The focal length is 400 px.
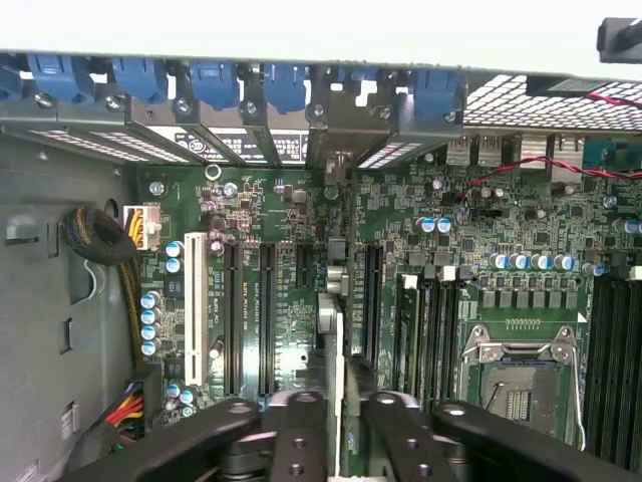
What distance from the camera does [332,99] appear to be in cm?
12.0

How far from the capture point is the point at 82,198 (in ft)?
0.593

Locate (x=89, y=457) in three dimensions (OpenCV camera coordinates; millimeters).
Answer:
(-102, 94, 174)

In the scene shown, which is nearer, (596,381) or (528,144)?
(528,144)

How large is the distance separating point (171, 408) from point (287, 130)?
0.598ft

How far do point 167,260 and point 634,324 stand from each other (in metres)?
0.288

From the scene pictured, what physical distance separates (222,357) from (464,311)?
0.149 metres

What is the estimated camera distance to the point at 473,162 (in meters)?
0.220

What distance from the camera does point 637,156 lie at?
232 millimetres

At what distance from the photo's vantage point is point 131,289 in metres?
0.224

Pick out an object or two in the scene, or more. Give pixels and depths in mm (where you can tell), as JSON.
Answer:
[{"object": "gpu", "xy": [333, 335]}, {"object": "slot brackets", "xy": [331, 121], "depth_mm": 121}, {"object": "processor socket", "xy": [522, 376], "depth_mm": 243}]

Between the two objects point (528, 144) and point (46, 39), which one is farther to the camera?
point (528, 144)

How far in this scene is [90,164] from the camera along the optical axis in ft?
0.611

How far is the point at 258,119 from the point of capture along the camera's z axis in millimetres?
121

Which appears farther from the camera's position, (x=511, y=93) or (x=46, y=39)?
(x=511, y=93)

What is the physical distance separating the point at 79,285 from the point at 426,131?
0.164 m

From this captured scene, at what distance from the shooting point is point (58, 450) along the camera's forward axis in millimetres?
168

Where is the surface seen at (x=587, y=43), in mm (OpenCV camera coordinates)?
(56, -42, 81)
